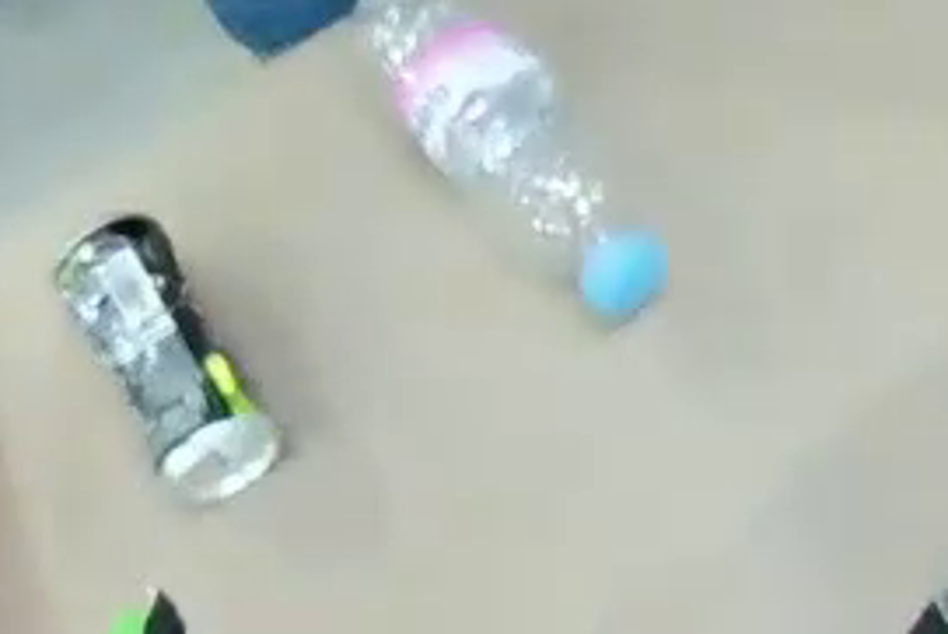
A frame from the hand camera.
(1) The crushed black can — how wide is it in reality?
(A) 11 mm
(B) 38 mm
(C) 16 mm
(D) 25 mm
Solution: B
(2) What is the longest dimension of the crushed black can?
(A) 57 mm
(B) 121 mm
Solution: B
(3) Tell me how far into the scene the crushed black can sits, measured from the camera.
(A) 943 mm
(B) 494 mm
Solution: B
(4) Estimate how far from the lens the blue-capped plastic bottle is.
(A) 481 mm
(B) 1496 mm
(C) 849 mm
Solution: A
